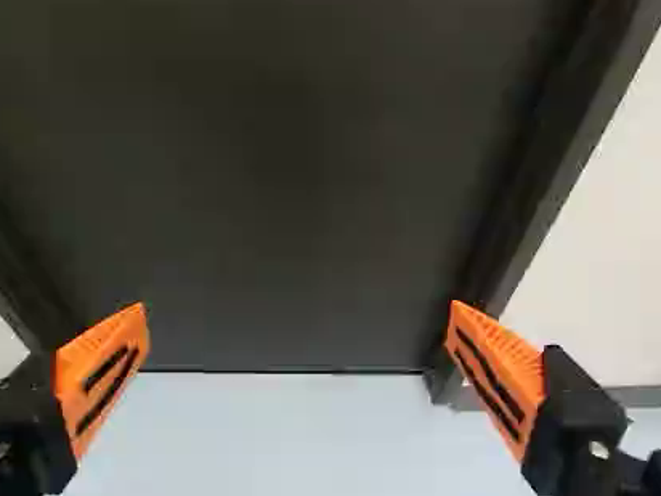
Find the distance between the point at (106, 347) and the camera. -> About 5.6 in.
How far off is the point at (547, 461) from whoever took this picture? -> 4.7 in, roughly.
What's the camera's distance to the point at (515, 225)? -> The point at (515, 225) sits about 26.2 in away.
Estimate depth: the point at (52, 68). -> 19.4 in or so.
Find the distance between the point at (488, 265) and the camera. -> 30.0 in from the camera.
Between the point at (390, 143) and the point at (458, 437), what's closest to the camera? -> Pretty sure it's the point at (390, 143).
